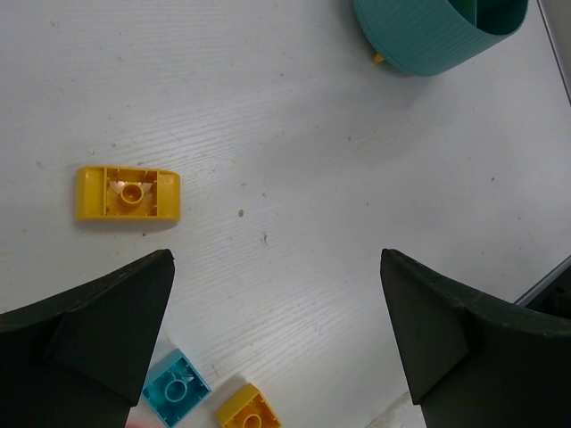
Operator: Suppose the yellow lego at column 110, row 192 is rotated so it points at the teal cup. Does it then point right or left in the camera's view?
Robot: right
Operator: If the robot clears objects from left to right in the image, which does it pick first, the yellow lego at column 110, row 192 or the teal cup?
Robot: the yellow lego
